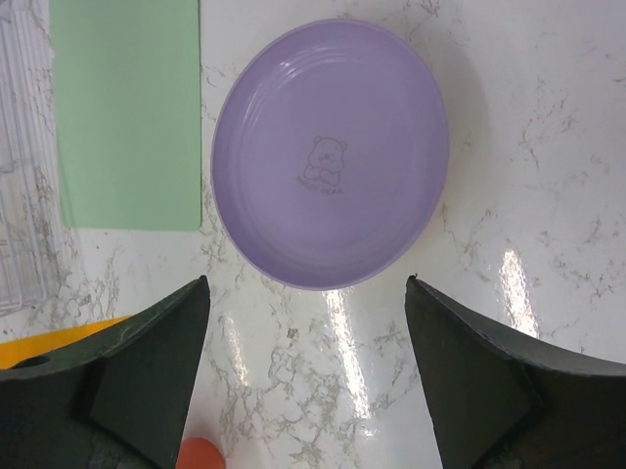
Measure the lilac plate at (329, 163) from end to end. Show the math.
True span: about 20.2 cm
Endpoints: (330, 21), (330, 288)
Span in pixels = 288 - 21 = 267 px
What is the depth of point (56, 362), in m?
0.074
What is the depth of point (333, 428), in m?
0.340
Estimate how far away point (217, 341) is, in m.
0.386
